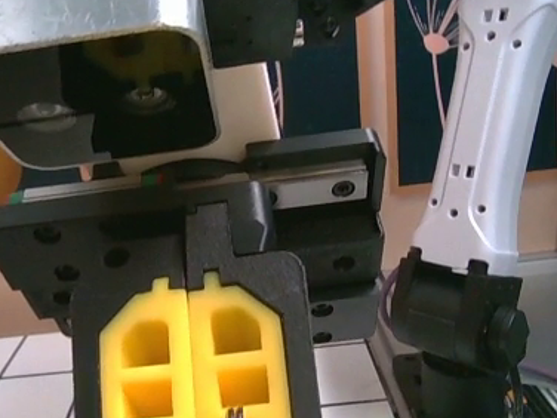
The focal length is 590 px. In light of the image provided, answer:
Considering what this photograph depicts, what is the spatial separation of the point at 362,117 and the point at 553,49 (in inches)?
12.74

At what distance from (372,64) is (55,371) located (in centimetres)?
49.7

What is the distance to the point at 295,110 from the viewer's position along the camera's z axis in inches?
27.99

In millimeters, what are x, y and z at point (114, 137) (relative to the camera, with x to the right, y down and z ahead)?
(-34, -15, 121)

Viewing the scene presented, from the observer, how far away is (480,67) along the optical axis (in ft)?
1.338

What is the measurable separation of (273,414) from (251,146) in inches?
2.73

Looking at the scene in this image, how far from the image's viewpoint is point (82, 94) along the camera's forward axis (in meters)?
0.103

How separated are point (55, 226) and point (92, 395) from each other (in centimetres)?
4.3

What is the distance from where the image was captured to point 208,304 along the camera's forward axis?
125 millimetres

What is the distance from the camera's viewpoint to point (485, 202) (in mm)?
404

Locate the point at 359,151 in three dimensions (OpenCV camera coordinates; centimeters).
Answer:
(2.0, -1.4, 15.4)

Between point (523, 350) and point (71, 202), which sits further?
point (523, 350)

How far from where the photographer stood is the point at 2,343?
67.5cm

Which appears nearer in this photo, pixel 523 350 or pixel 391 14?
pixel 523 350

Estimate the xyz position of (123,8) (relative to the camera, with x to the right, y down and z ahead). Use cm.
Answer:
(-2.3, -3.0, 8.7)

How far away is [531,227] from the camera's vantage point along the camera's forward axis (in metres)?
0.777

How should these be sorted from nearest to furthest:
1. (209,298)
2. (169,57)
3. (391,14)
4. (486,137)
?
(169,57)
(209,298)
(486,137)
(391,14)

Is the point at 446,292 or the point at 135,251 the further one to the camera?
the point at 446,292

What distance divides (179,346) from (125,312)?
1.5 cm

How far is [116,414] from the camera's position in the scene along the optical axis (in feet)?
0.373

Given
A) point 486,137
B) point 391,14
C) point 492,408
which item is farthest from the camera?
point 391,14

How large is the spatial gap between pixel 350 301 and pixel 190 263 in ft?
0.195

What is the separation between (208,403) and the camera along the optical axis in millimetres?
115
